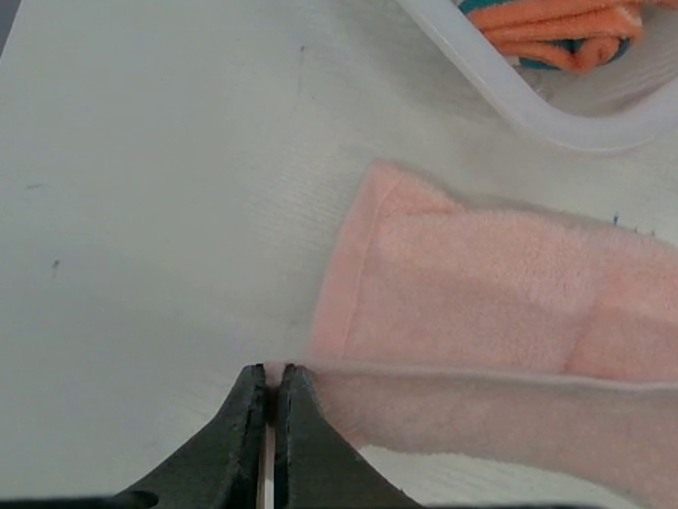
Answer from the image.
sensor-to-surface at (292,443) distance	93 millimeters
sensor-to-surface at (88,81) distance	338 millimeters
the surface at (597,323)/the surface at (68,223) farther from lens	the surface at (68,223)
